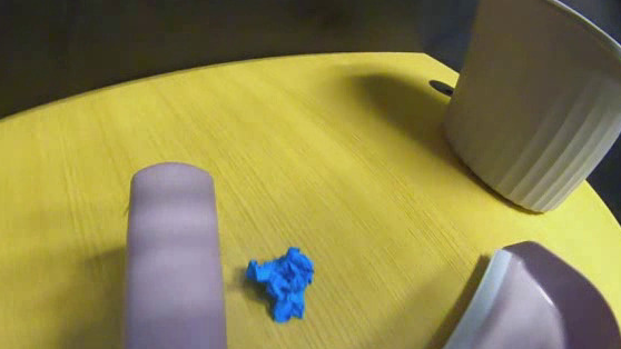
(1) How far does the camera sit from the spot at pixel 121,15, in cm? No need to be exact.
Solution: It's 28 cm away.
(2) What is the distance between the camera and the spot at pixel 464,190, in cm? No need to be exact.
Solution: Estimated at 35 cm.
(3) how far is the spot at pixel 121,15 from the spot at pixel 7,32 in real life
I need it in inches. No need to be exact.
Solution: Looks like 4 in.
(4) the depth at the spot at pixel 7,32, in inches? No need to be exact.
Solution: The depth is 8 in.
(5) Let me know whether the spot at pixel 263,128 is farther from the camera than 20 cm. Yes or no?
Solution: yes
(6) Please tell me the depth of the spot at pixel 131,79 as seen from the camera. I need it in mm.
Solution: Somewhere near 368 mm.
